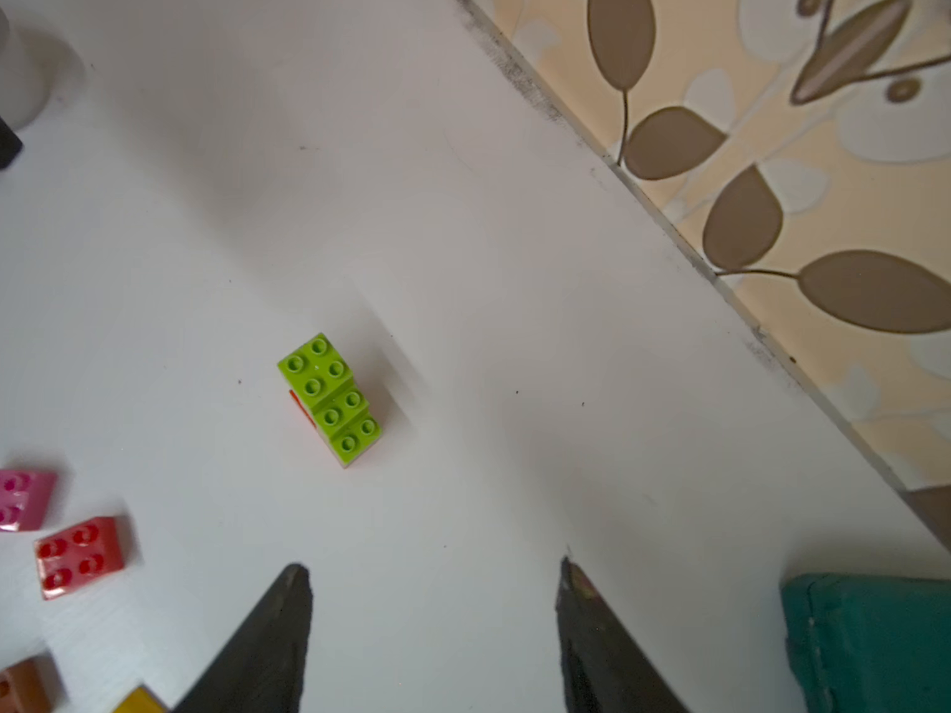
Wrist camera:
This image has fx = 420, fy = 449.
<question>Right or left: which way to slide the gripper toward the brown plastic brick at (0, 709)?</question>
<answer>My answer: left.</answer>
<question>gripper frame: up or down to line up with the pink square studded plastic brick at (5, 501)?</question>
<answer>In the tool frame, pointing straight at the pink square studded plastic brick at (5, 501) requires the gripper to move down.</answer>
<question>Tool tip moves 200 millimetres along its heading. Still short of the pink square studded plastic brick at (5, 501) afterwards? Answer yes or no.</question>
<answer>No</answer>
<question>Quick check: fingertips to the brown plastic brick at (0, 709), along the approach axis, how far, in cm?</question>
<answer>5.6 centimetres in the pointing direction.</answer>
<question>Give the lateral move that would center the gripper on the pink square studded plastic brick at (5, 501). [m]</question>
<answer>Roughly 0.248 metres left for the pink square studded plastic brick at (5, 501).</answer>
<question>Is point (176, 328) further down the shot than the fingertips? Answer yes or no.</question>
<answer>No.</answer>
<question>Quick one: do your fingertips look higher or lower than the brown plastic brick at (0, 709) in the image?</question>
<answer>The fingertips are higher in the image.</answer>
